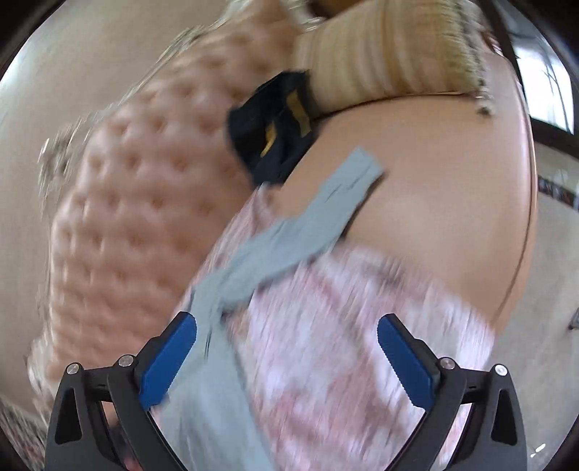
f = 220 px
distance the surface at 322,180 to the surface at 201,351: 344 millimetres
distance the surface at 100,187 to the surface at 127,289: 347 millimetres
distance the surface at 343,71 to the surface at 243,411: 575 millimetres
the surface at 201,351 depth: 314 millimetres
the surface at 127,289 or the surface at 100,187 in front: the surface at 100,187
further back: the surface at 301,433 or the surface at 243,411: the surface at 243,411
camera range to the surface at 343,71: 327 millimetres
